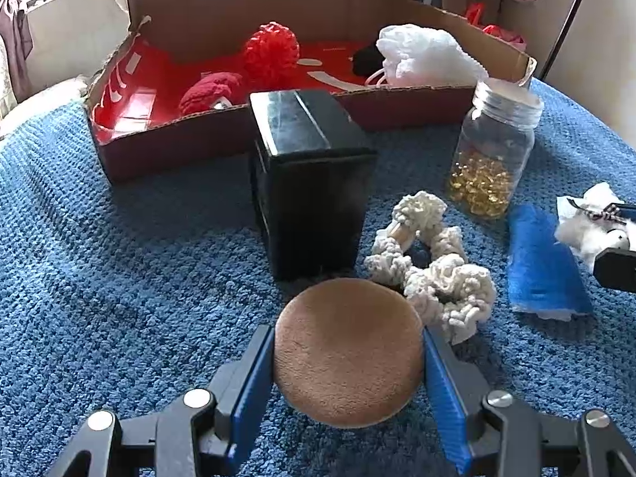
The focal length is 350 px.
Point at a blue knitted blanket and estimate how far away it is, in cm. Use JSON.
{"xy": [79, 295], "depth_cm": 13.8}
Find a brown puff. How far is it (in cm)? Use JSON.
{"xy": [348, 338], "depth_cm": 11.2}
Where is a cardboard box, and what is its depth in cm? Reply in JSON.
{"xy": [194, 10], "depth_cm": 31.7}
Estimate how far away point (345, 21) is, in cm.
40.5
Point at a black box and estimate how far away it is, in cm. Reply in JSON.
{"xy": [310, 158], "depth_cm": 11.9}
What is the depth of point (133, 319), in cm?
13.7
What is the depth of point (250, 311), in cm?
14.8
